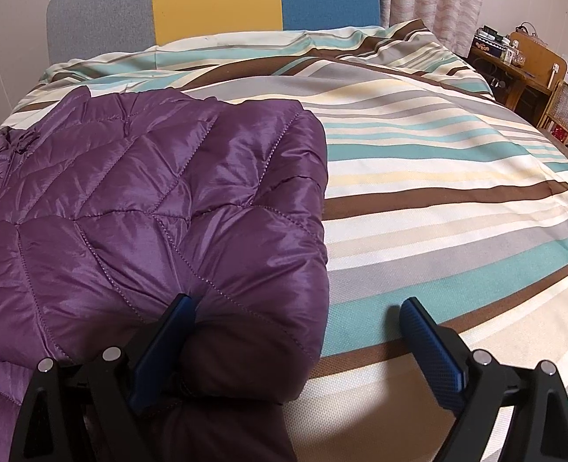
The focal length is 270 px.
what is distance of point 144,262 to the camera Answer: 10.7 cm
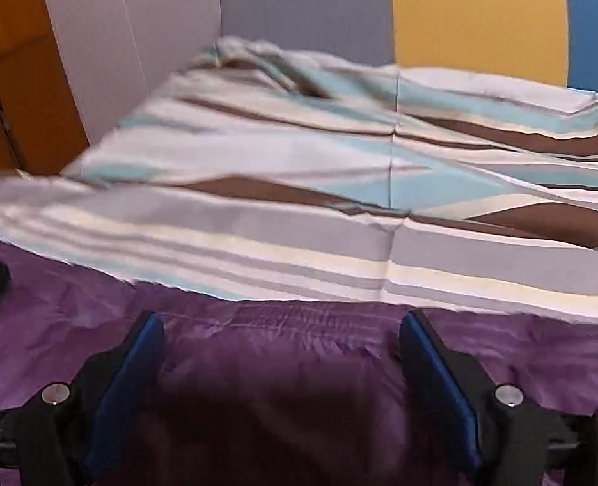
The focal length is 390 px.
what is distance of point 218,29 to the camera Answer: 111.3 cm
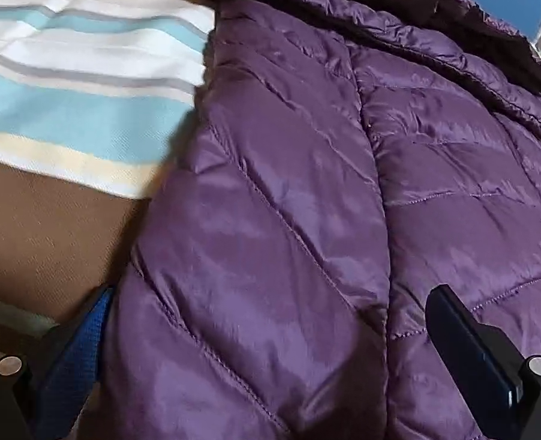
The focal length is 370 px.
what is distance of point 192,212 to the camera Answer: 11.3 cm
